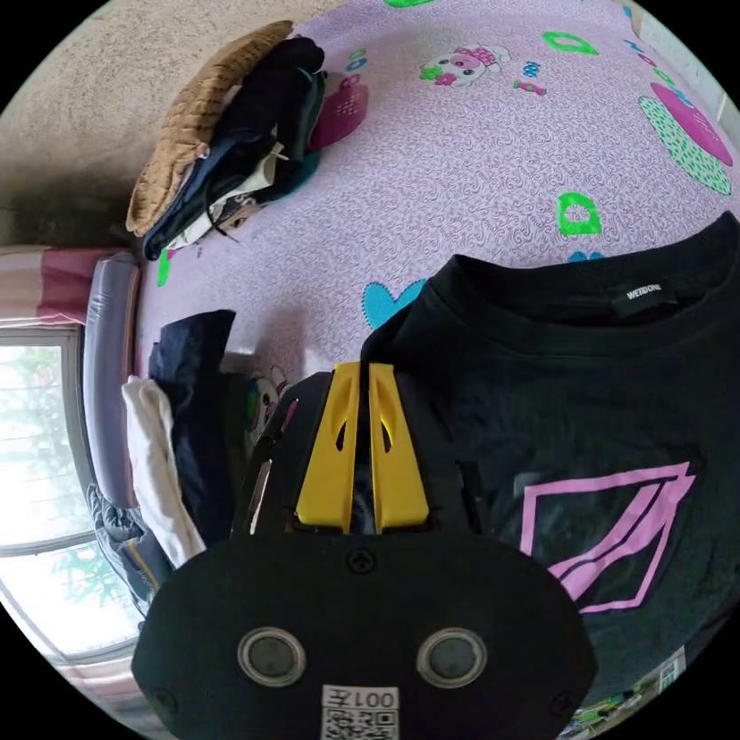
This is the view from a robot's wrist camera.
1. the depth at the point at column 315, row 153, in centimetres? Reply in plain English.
The distance from the camera to the point at column 315, row 153 is 31.3 cm.
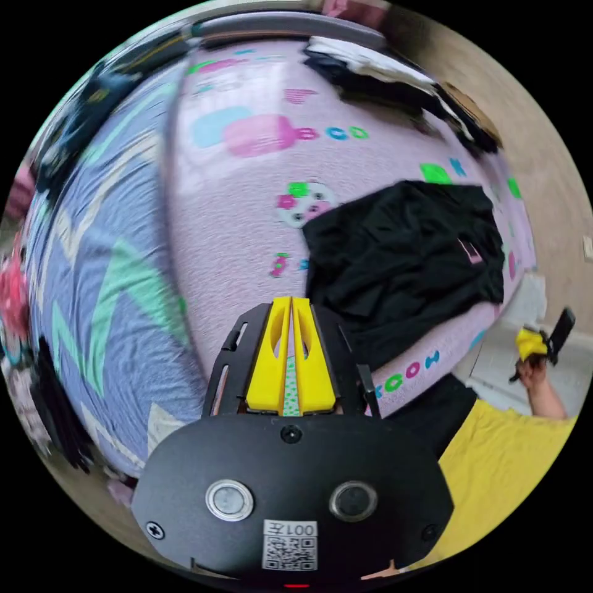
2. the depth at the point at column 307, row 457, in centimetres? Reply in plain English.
The distance from the camera to the point at column 307, row 457 is 4.0 cm.
